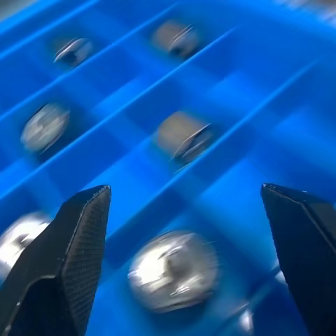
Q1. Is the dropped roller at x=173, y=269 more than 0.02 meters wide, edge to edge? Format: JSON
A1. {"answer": true}

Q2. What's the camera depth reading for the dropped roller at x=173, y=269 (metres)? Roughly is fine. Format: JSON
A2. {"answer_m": 0.12}

